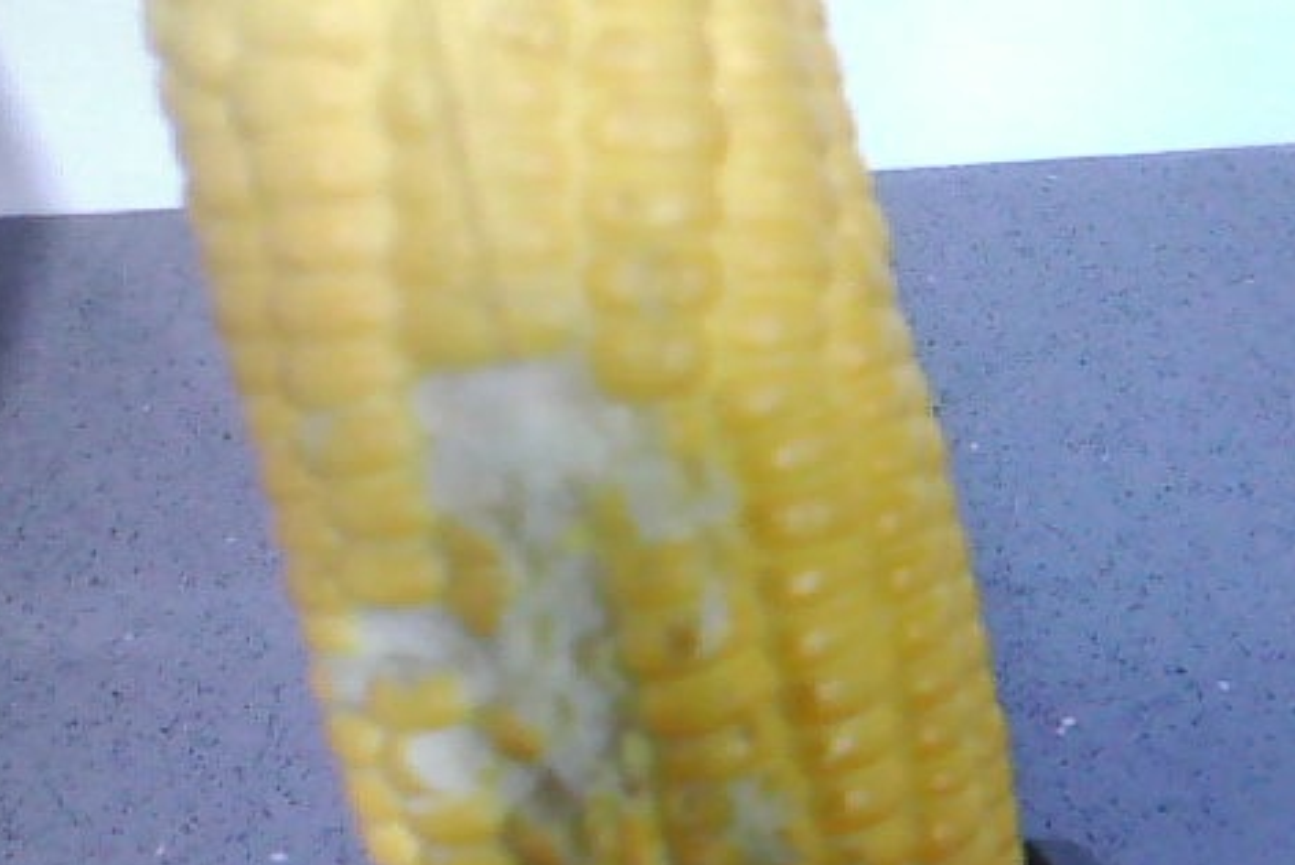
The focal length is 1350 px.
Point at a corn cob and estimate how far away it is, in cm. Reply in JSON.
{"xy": [602, 459], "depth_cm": 9.0}
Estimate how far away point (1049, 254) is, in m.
0.56
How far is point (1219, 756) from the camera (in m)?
0.44
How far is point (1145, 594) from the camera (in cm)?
47.6
